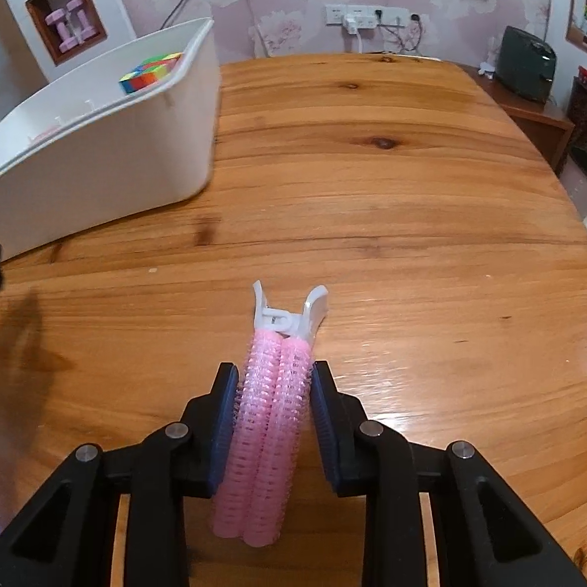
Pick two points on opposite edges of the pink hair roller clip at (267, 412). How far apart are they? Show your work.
True size ≈ 2.3 cm
Edges: (237, 406), (303, 419)
Size in pixels = √((303 − 237)² + (419 − 406)²) = 67 px
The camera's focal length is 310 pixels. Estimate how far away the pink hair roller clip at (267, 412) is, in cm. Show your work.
Depth = focal length × true size ÷ size in pixels = 310 × 2.3 ÷ 67 = 10.6 cm
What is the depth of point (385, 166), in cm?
18.7
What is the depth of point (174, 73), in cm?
12.5
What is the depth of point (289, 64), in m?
0.30
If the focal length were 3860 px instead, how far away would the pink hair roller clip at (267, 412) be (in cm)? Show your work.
Depth = focal length × true size ÷ size in pixels = 3860 × 2.3 ÷ 67 = 132.5 cm
